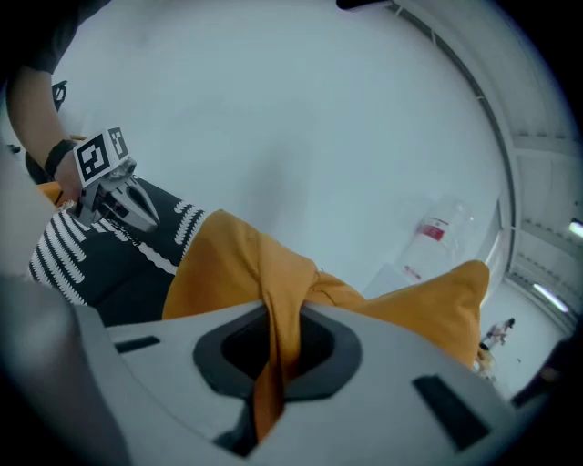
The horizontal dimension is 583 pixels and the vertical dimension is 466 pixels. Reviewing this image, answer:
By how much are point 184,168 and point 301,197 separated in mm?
570

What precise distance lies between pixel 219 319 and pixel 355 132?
735 mm

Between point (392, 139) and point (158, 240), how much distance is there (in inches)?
48.73

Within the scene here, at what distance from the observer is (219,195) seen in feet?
1.907

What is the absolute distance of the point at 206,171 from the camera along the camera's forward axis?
1.782 feet

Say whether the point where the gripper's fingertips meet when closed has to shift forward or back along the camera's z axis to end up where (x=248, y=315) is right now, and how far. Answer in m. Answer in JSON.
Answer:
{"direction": "back", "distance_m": 0.023}

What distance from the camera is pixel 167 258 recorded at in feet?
1.807

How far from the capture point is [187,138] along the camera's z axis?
49.0cm

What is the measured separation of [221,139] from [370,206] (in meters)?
0.743

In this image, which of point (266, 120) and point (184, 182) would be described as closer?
point (266, 120)

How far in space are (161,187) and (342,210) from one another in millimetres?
911

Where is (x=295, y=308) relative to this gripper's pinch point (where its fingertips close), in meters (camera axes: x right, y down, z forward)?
(0.014, 0.005, -0.011)

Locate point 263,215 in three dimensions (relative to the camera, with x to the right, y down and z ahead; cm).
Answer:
(-10.1, -7.5, 61.5)

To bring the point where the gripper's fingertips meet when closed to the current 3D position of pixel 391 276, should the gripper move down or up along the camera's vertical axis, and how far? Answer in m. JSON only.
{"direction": "down", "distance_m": 0.192}

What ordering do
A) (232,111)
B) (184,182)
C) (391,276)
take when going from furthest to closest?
1. (391,276)
2. (184,182)
3. (232,111)

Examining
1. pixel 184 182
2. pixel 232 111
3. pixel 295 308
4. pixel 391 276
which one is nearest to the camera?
pixel 295 308

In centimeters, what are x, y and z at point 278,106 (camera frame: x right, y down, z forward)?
(-3.2, -52.9, 46.3)

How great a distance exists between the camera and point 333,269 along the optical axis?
718mm

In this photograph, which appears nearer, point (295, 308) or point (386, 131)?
point (295, 308)

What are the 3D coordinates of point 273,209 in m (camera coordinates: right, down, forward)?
(-0.055, -0.098, 0.608)

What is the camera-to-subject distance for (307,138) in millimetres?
510

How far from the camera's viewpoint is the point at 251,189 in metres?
0.577

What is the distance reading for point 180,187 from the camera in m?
0.561

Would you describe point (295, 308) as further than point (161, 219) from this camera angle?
No

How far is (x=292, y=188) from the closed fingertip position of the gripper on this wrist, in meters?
0.530

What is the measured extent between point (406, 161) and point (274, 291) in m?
0.850

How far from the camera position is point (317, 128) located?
495mm
